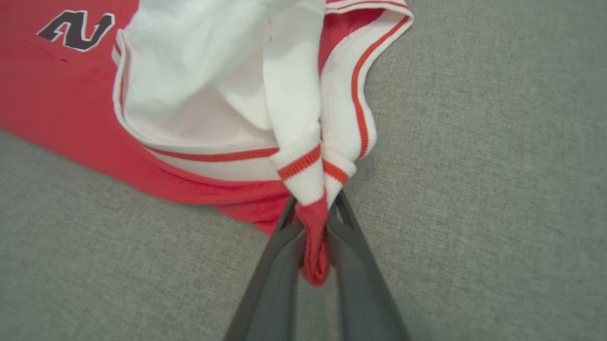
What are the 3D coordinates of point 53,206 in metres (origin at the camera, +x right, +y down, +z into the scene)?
(-0.136, 0.019, 0.139)

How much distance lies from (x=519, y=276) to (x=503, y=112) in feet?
0.27

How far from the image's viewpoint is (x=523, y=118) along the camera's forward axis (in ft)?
0.43

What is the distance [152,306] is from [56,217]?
0.255 feet

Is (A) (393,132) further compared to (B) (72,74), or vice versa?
(B) (72,74)

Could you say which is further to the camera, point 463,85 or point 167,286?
point 463,85

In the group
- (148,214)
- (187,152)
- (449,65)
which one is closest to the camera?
(187,152)

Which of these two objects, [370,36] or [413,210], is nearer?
[413,210]

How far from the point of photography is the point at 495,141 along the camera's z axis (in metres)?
0.13

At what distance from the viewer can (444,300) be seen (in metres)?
0.10

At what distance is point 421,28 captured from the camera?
0.541 ft

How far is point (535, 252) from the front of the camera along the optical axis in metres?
0.10

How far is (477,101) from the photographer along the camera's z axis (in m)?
0.14

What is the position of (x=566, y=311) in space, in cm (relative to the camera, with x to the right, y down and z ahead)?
(10.5, 5.6, 9.6)

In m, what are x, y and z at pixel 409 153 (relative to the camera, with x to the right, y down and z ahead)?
(0.053, -0.009, 0.127)

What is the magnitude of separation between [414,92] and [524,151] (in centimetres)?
6.1

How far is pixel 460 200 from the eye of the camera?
11.6 centimetres

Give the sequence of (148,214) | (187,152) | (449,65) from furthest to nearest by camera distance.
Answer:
(449,65) → (148,214) → (187,152)

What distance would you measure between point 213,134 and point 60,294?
114mm

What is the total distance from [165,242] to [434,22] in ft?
0.67

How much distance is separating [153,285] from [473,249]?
5.56 inches

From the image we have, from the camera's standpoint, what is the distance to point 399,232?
0.371 ft

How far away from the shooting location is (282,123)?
0.279 ft
